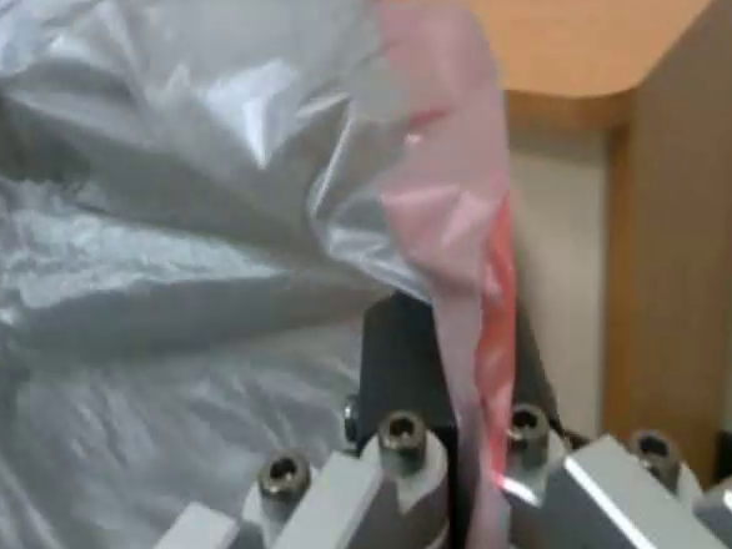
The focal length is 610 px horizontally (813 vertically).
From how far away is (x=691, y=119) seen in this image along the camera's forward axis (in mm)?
363

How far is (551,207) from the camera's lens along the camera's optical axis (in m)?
0.32

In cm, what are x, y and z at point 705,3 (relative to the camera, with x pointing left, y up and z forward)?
(-21.1, 12.7, 36.1)

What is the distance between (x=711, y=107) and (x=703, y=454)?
30.0cm

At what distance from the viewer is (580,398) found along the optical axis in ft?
1.16

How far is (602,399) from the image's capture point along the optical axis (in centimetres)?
34.5

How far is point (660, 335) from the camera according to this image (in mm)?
384

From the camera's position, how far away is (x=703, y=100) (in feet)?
1.25

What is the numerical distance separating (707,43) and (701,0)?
0.068 ft

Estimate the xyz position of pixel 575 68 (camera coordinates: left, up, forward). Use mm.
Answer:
(-106, 79, 300)

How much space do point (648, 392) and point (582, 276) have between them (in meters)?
0.10

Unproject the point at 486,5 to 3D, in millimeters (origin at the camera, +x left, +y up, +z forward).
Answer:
(-88, 147, 431)

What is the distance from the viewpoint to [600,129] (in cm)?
27.6

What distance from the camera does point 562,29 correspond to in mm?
355

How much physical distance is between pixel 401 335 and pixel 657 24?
29.8 cm

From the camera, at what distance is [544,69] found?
0.30 metres
